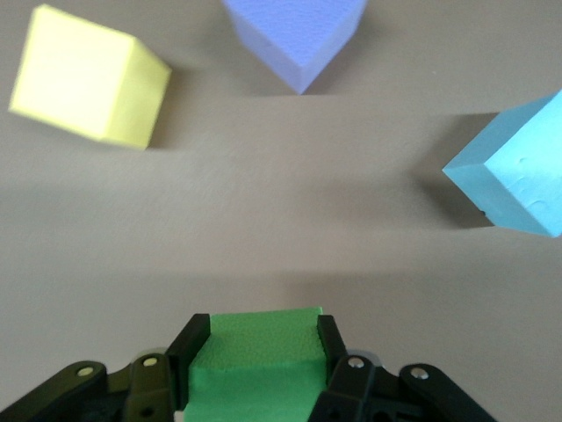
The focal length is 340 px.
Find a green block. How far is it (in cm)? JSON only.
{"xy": [258, 371], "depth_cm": 12.7}
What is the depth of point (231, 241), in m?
0.267
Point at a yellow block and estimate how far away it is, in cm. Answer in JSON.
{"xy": [89, 81], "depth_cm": 20.2}
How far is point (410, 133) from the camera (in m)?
0.254
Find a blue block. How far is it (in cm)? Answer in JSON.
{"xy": [295, 35], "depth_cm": 19.3}
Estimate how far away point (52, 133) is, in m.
0.266
